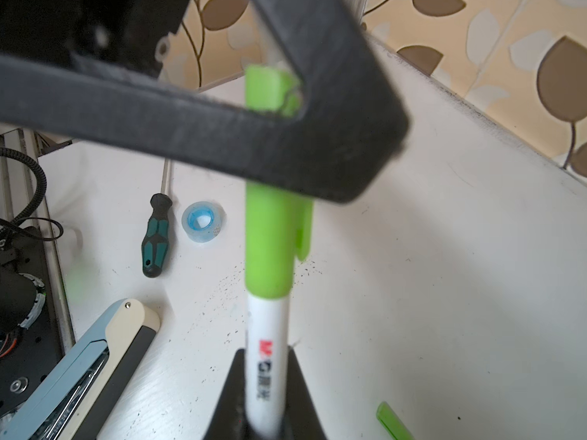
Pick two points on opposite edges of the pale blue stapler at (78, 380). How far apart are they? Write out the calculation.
True size ≈ 6.7 cm
Edge pixels: (58, 363), (112, 410)
Size in pixels = √((112 − 58)² + (410 − 363)²) = 72 px
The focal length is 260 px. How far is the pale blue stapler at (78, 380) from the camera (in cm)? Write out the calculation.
Distance from the camera = focal length × true size ÷ size in pixels = 260 × 6.7 ÷ 72 = 24.2 cm
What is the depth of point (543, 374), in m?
0.28
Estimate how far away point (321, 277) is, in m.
0.33
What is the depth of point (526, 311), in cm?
30.9
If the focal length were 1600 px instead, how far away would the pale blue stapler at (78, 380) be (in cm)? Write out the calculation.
Distance from the camera = focal length × true size ÷ size in pixels = 1600 × 6.7 ÷ 72 = 148.9 cm
